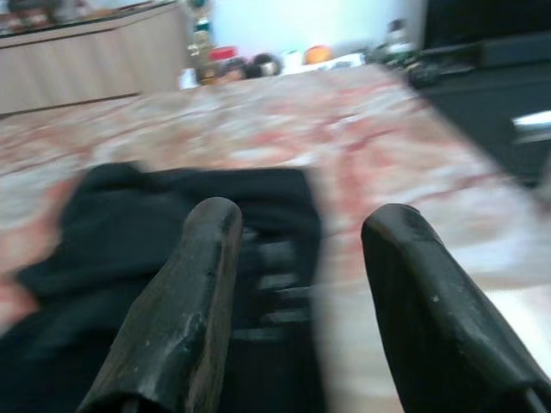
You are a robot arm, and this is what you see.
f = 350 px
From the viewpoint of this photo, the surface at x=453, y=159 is 29.5 cm away.
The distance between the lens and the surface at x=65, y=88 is 86.4 cm.
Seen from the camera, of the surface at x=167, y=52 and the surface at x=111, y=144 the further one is the surface at x=167, y=52.
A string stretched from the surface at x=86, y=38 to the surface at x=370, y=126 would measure 76.0 cm.
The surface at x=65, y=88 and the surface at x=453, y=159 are 93.0 cm apart.
